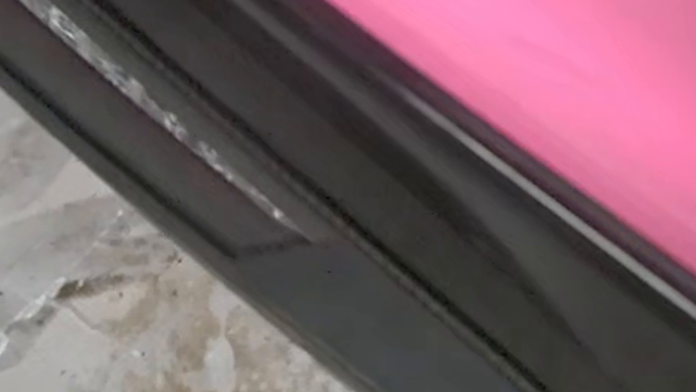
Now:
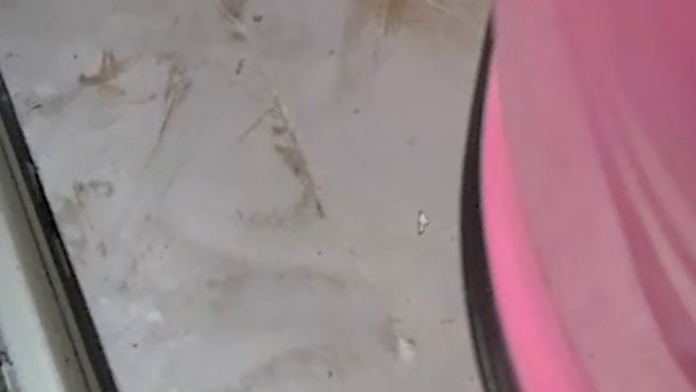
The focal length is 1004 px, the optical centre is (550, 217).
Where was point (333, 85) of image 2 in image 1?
out of view
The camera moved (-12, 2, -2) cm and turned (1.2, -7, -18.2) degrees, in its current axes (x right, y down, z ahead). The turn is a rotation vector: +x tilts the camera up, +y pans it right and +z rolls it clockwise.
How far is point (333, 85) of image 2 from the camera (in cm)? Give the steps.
Same point in image 1: out of view, so can't triangulate
Depth by eye: about 27.0 cm
